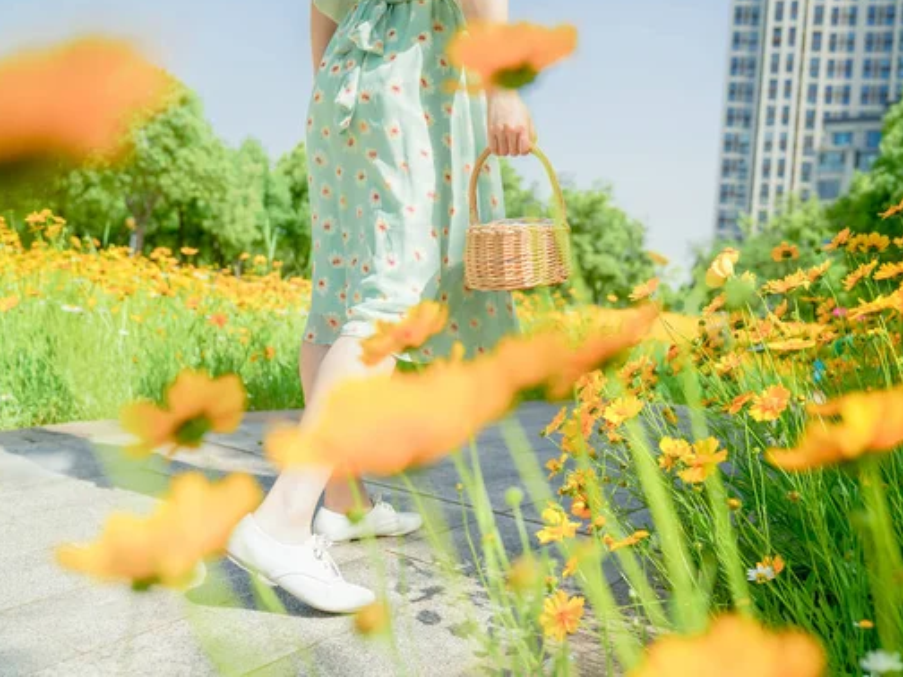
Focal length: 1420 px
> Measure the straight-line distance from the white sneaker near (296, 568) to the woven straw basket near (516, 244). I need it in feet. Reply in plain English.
I'd say 2.0 ft.
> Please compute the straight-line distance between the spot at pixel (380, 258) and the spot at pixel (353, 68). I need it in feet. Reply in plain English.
Around 1.1 ft.
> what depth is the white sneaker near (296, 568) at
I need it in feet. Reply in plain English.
7.2 ft or so.
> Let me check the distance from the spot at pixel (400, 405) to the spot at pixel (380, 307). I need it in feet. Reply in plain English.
Roughly 3.4 ft.
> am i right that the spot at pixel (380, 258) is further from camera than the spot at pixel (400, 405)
yes
